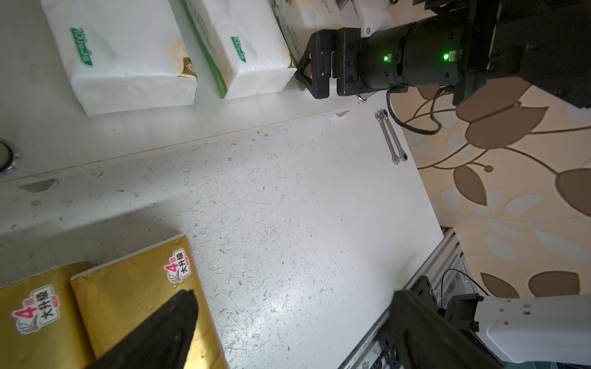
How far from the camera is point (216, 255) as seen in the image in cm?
27.4

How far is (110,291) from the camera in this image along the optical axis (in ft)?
0.54

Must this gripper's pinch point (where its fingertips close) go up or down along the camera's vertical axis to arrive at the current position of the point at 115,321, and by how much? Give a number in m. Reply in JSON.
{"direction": "down", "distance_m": 0.051}

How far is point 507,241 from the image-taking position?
52.1 centimetres

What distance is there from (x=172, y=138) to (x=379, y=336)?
446mm

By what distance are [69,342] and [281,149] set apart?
0.30 m

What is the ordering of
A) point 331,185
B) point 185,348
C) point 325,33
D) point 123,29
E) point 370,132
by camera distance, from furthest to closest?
point 370,132 > point 331,185 > point 325,33 > point 123,29 > point 185,348

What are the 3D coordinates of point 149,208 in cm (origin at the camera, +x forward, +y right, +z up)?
(24.7, -17.4, -2.8)

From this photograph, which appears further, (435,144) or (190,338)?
(435,144)

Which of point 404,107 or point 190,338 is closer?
point 190,338

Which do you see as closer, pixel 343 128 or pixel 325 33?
pixel 325 33

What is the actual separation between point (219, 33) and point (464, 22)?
0.22 metres

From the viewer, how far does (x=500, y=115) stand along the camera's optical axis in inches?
18.40

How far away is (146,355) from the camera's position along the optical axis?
66 millimetres

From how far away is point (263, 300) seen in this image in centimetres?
29.1

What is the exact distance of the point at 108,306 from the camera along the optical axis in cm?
16.2

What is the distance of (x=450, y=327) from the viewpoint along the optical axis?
0.07m

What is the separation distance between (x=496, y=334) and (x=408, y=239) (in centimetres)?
22.2

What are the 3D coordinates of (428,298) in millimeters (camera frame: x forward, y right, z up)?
(461, 300, -239)

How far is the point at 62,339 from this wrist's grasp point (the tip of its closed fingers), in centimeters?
18.2

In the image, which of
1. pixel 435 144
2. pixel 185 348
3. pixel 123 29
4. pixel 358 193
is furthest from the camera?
pixel 435 144

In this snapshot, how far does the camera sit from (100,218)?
0.733 feet

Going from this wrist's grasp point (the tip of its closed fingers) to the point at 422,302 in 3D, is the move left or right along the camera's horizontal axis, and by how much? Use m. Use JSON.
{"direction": "right", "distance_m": 0.051}

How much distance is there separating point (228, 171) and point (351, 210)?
247mm

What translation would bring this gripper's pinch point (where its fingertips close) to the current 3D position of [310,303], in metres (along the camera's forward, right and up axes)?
(0.231, 0.025, -0.127)

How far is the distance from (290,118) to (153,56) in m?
0.17

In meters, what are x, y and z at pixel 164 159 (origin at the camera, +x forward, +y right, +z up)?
(0.266, -0.167, 0.030)
